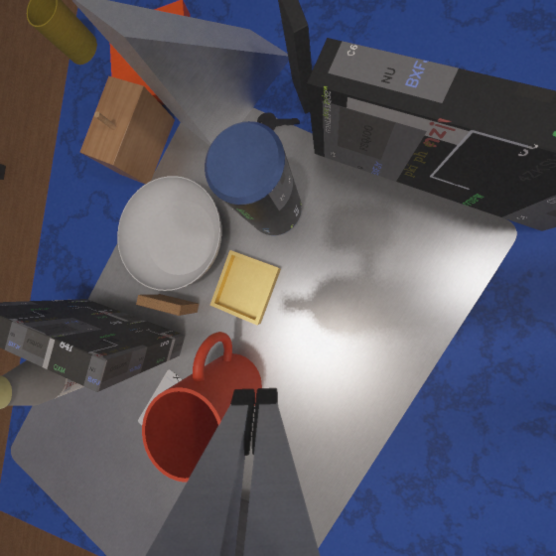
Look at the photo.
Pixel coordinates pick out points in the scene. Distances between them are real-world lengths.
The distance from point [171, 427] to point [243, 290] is 15.8 centimetres.
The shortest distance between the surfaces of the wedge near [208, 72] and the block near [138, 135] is 1.1 centimetres.
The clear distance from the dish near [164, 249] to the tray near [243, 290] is 1.2 centimetres.
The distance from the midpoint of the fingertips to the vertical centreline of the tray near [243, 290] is 8.5 centimetres.
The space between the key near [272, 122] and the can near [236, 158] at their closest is 6.7 centimetres.
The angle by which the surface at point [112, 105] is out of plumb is 90 degrees.
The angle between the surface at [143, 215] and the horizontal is 43 degrees.
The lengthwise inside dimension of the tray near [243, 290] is 6.3 centimetres.
